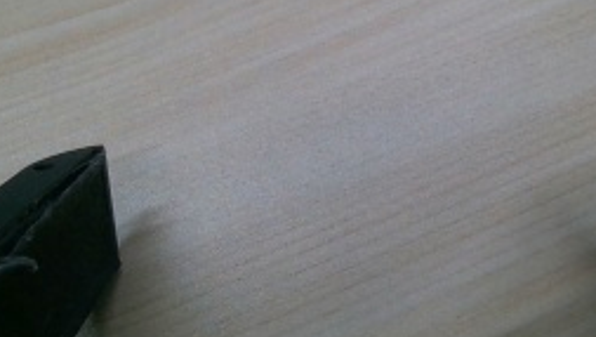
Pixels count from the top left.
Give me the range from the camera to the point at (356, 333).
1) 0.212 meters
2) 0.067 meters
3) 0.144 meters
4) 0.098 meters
4)

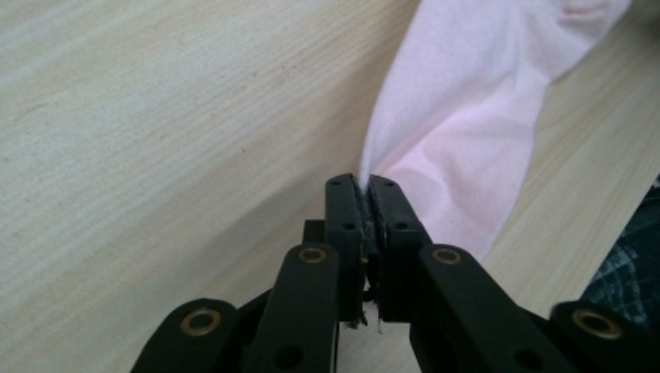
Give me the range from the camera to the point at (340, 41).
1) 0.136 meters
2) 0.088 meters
1)

